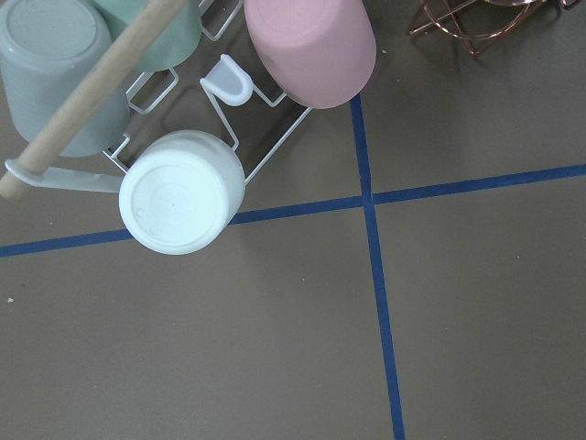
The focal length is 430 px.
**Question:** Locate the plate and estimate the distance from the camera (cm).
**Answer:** No plate in view, so I can't say.

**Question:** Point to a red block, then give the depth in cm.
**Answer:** The camera can't see the red block from here.

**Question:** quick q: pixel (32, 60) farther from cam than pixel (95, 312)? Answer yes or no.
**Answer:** No.

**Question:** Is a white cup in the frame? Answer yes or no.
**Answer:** Yes.

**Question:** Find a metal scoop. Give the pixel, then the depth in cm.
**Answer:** I can't see the metal scoop here.

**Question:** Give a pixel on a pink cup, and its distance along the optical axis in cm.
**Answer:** (310, 47), 22.5 cm

